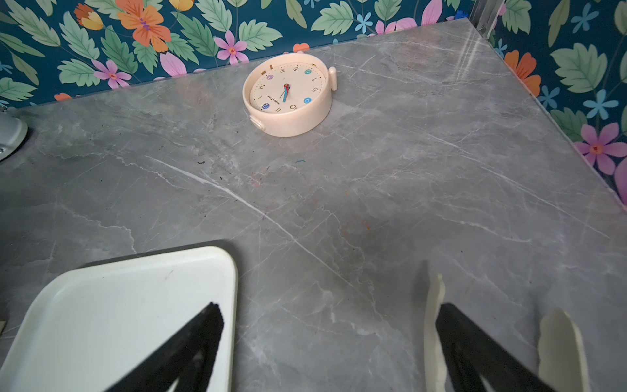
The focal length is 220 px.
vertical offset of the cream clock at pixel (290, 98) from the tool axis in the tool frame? 5.7 cm up
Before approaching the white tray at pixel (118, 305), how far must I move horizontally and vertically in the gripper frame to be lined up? 21.4 cm left; 11.4 cm down
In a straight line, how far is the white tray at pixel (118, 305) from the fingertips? 26.0 cm
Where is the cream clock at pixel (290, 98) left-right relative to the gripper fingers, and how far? 4.8 cm left
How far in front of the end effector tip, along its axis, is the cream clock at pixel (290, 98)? 26.1 cm
